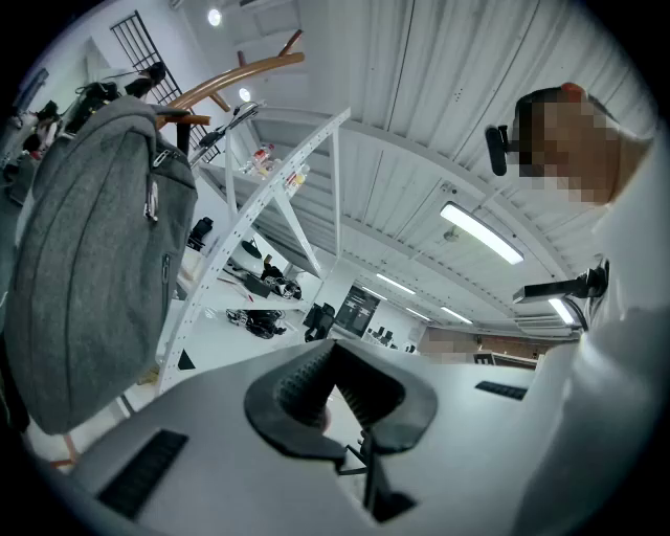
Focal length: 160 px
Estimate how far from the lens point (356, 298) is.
About 505.9 cm.
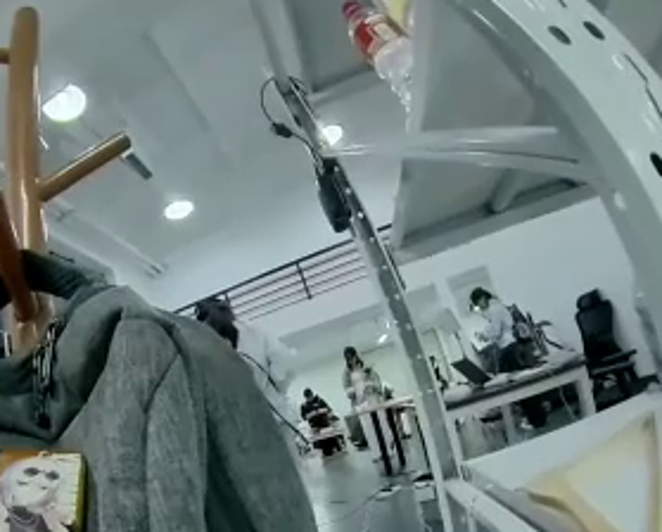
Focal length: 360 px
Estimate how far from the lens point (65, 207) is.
About 365.5 cm.
